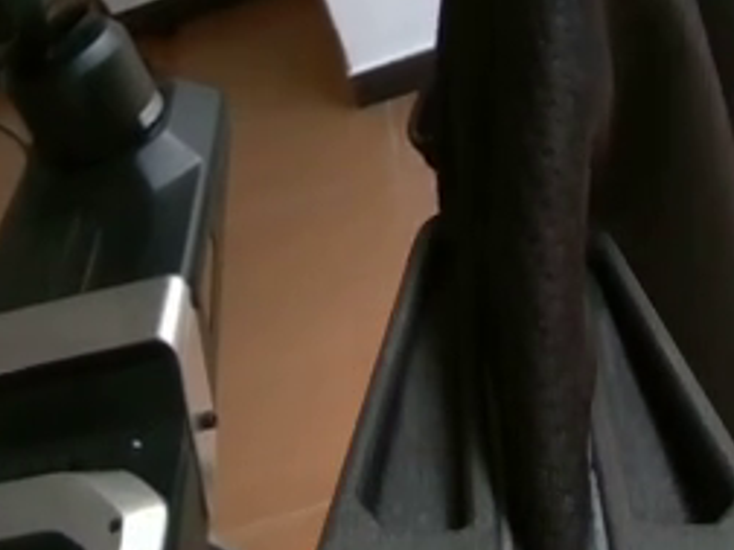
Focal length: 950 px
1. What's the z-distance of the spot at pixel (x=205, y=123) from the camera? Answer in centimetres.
roughly 63.4 cm
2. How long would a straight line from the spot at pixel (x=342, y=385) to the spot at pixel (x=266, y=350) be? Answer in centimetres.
roughly 18.4 cm
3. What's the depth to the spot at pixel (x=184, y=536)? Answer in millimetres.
roughly 449 mm
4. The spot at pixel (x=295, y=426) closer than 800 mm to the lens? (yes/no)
no
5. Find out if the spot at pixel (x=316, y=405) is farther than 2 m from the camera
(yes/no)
no
